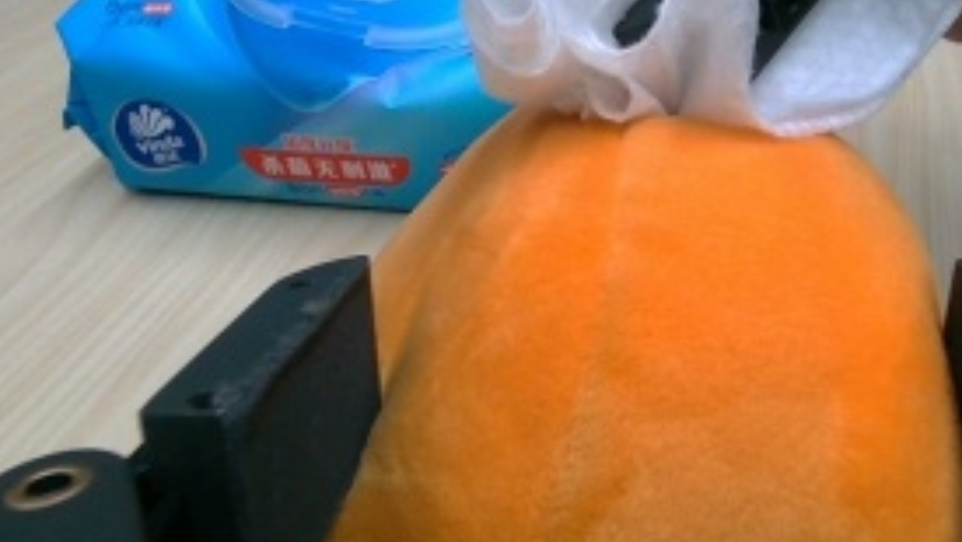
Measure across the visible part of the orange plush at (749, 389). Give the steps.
Actual size ≈ 6.6 cm
Opposite edges: (386, 389), (949, 389)
Size in pixels = 949 − 386 = 563 px
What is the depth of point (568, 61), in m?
0.107
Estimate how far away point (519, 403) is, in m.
0.078
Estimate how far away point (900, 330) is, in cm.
8.8
